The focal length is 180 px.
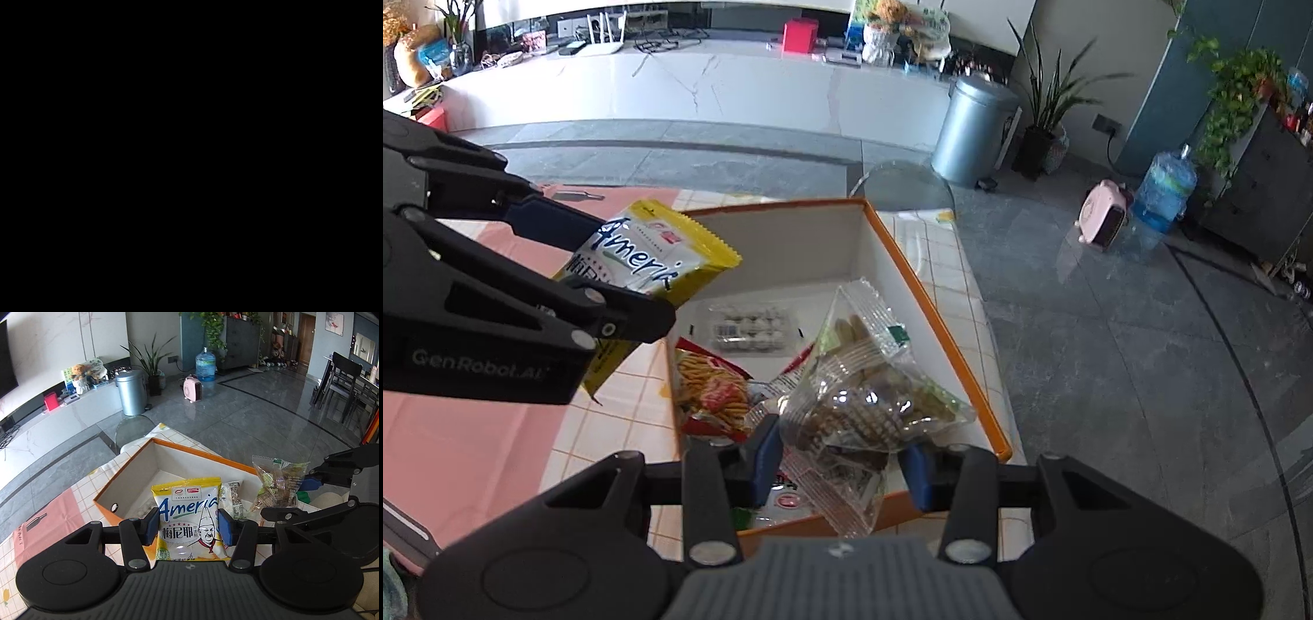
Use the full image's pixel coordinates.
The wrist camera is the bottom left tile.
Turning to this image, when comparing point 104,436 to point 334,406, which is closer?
point 104,436

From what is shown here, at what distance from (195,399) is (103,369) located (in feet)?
3.195

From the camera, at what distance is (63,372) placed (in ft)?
3.699

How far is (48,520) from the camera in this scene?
359 millimetres

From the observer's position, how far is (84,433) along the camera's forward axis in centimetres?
137.2

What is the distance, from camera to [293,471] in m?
0.174

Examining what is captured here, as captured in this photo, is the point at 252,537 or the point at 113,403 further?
the point at 113,403

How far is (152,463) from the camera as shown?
447mm

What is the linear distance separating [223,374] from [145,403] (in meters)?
1.479

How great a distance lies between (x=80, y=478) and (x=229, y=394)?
5.563ft

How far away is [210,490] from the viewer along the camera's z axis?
15.2cm

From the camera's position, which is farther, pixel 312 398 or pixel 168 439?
pixel 312 398

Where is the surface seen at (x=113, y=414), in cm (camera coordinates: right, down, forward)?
(-76.1, -54.5, 156.3)

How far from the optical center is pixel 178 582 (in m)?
0.051

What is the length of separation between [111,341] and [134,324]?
341 millimetres

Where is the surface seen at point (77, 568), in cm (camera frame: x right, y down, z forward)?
(-4.3, 3.7, 4.8)

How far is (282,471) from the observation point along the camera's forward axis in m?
0.176
